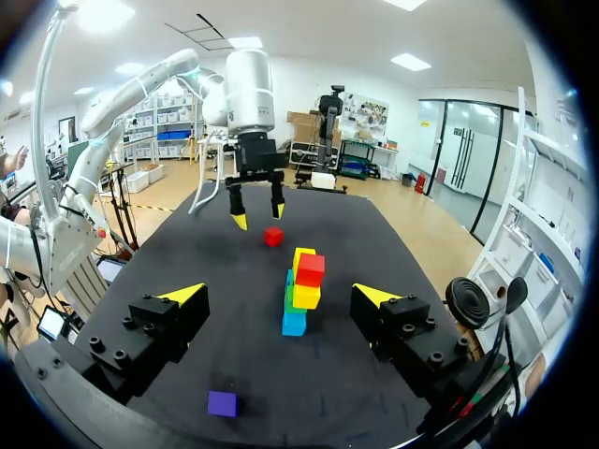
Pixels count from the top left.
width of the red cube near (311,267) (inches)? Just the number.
1.2

